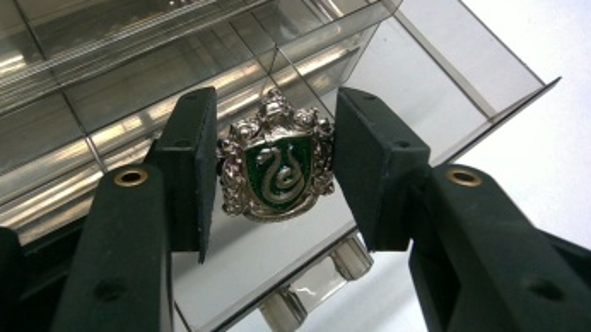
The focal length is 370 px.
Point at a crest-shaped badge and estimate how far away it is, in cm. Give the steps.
Pixel: (274, 151)
Edges: (219, 155), (330, 155)
Span in the image = 330 - 219 = 111 px
Real span: about 3.3 cm
Depth = focal length * real span / span in the image = 370 * 3.3 / 111 = 11.0 cm
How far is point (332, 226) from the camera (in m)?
0.202
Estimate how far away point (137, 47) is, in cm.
10.8
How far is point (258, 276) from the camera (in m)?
0.186
